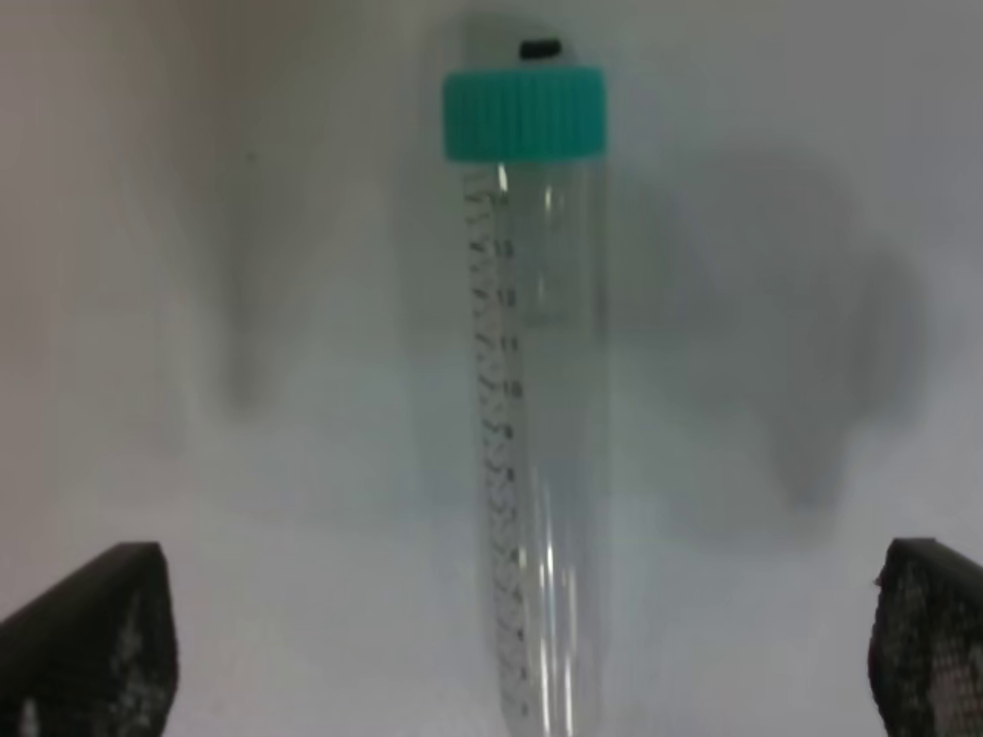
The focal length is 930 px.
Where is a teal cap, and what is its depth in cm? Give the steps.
Location: (527, 114)
Opposite edges: (445, 117), (604, 112)
Size in pixels = sqrt((604 - 445)**2 + (117 - 112)**2) = 159 px
Real size ~ 2.2 cm
Depth = focal length * real size / size in pixels = 930 * 2.2 / 159 = 12.9 cm
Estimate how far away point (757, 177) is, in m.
0.14
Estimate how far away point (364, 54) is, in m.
0.14
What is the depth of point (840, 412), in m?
0.15
